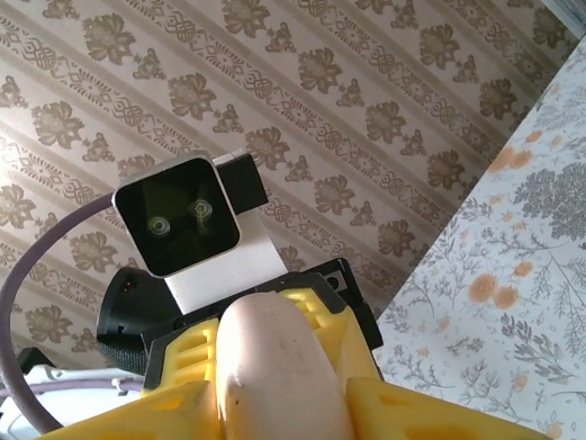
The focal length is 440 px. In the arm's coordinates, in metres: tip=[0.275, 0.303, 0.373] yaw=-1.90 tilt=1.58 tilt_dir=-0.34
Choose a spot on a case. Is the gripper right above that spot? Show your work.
Case: at (277, 395)
Spot straight below the gripper: (279, 398)
Error right in the picture ~ 0.009 m
Error up in the picture ~ -0.011 m
Picture right, in the arm's axes = (cos(yaw), sin(yaw)) = (cos(-1.90), sin(-1.90)) = (-0.323, -0.946)
Picture up, in the arm's axes = (-sin(yaw), cos(yaw)) = (0.946, -0.323)
Move = error right * picture right + error up * picture up = 0.009 * (-0.323, -0.946) + (-0.011) * (0.946, -0.323) = (-0.013, -0.005) m
New position = tip + move = (0.275, 0.303) + (-0.013, -0.005) = (0.262, 0.298) m
Distance to move = sqrt((-0.013)**2 + (-0.005)**2) = 0.014 m
Lined up (within 0.02 m)? 0.014 < 0.02, so yes
